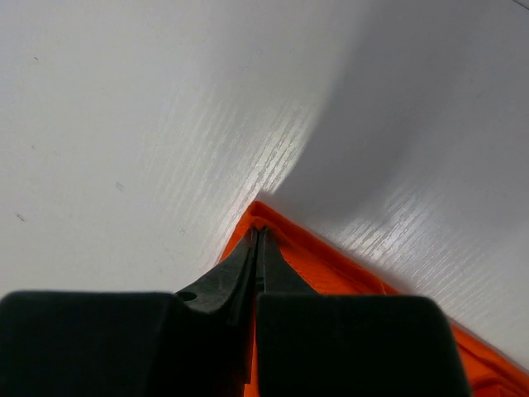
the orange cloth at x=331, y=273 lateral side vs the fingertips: Right.
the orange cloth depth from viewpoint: 15.1 cm.
